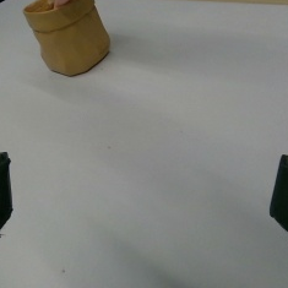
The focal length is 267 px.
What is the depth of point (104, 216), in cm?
18.1
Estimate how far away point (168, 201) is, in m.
0.178
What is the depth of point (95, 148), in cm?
22.6
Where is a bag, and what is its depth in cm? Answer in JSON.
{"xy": [69, 36], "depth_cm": 28.0}
